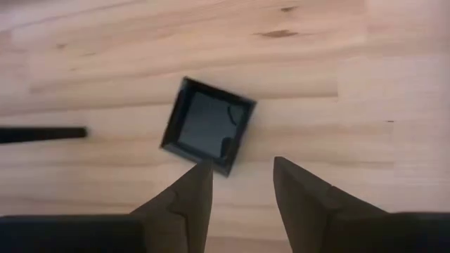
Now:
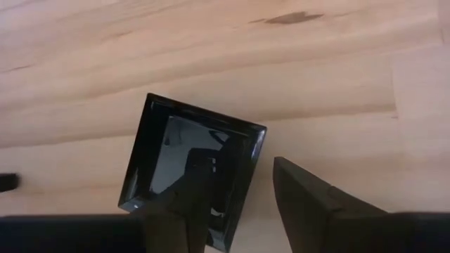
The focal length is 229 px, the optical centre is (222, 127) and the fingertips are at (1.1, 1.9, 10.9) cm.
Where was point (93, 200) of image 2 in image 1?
[141, 147]
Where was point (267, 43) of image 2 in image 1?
[262, 49]
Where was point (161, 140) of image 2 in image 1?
[188, 108]
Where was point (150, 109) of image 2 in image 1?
[186, 86]
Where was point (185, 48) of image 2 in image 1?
[209, 48]
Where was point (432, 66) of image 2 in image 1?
[360, 71]
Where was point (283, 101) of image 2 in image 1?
[269, 87]
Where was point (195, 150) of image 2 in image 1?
[212, 114]
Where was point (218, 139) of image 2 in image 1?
[227, 108]
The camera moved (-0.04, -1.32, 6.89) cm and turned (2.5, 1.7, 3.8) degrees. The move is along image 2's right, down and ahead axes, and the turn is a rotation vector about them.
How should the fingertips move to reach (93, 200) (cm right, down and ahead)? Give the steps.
Match in image 1: (141, 147)
Lens distortion: small
Without the rotation = (141, 147) rotated by (-2.5, -1.7, -3.8) degrees = (135, 163)
Shift in x = 135 - 93 = 42 px
Pixels from centre = 135 - 222 = -87 px
Depth = (focal length * move right - pixels from centre * move ahead) / shift = (229 * (-0.04) - (-87) * 6.89) / 42 = (-9.16 - (-599.43)) / 42 = 590.27 / 42 = 14.1 cm
Right of the camera = (x - centre x) * depth / focal length = (93 - 222) * 14.1 / 229 = -7.9 cm
Down from the camera = (y - centre y) * depth / focal length = (200 - 127) * 14.1 / 229 = 4.5 cm
From the fingertips = (right, down, depth) - fingertips = (-7.9, 4.5, 14.1) - (1.1, 1.9, 10.9) = (-9.0, 2.6, 3.2) cm
If I closed now, would that point be between the fingertips? no
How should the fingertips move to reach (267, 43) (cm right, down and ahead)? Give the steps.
Match in image 1: (262, 49)
Lens distortion: small
Without the rotation = (262, 49) rotated by (-2.5, -1.7, -3.8) degrees = (250, 58)
Shift in x = 250 - 267 = -17 px
Pixels from centre = 250 - 222 = 28 px
Depth = (focal length * move right - pixels from centre * move ahead) / shift = (229 * (-0.04) - 28 * 6.89) / (-17) = (-9.16 - 192.92) / (-17) = -202.08 / (-17) = 11.9 cm
Right of the camera = (x - centre x) * depth / focal length = (267 - 222) * 11.9 / 229 = 2.3 cm
Down from the camera = (y - centre y) * depth / focal length = (43 - 127) * 11.9 / 229 = -4.4 cm
From the fingertips = (right, down, depth) - fingertips = (2.3, -4.4, 11.9) - (1.1, 1.9, 10.9) = (1.2, -6.3, 1.0) cm
If I closed now, would that point be between the fingertips? no
